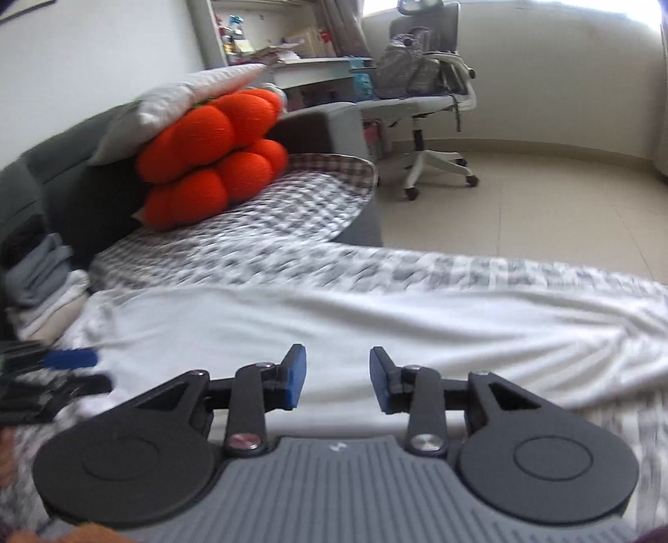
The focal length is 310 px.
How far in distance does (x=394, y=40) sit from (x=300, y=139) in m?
1.088

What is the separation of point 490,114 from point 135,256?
2.043m

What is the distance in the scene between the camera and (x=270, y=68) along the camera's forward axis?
3.429 ft

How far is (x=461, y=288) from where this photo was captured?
235 millimetres

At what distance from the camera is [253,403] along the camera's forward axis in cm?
7.0

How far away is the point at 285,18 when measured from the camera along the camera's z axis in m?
1.530

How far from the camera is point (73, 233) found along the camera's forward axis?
0.590 m

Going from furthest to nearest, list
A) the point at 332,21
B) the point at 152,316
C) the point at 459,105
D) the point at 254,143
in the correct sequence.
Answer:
the point at 332,21 > the point at 459,105 > the point at 254,143 > the point at 152,316

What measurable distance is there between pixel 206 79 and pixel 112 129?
0.807 feet

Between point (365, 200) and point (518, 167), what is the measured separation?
135.6 cm

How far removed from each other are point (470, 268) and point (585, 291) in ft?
0.345

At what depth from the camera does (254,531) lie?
0.111 ft

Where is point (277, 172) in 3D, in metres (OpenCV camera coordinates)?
(-0.129, -0.236, 0.663)

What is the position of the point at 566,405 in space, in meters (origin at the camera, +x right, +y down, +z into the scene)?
(0.128, 0.071, 0.125)

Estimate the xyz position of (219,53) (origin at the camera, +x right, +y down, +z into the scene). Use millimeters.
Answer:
(-533, -1027, 1079)

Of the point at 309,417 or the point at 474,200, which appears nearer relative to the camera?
the point at 309,417

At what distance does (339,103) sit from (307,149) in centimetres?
15.8

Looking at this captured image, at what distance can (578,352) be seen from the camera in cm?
14.2

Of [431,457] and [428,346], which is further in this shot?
[428,346]

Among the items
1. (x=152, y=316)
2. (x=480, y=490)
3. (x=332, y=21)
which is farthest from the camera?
(x=332, y=21)

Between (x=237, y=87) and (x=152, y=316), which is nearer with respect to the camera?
(x=152, y=316)

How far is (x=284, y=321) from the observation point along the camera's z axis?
0.818ft

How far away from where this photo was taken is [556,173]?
133.0cm
